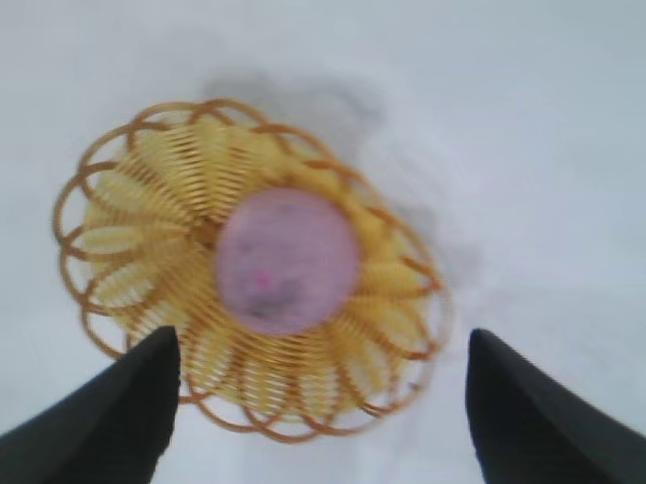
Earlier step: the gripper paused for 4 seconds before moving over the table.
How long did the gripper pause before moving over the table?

The gripper paused for 4 seconds.

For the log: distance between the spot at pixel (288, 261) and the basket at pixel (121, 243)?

Looks like 0.086 meters.

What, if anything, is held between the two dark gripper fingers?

Nothing is held; the gripper fingers are apart and empty.

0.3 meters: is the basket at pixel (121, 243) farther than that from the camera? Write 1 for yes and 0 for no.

0

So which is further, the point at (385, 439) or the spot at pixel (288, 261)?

It would be the point at (385, 439).

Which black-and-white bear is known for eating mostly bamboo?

The giant panda

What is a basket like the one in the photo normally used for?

Holding or serving small items

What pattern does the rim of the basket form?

The rim is made of overlapping, scalloped loops that look like petals.

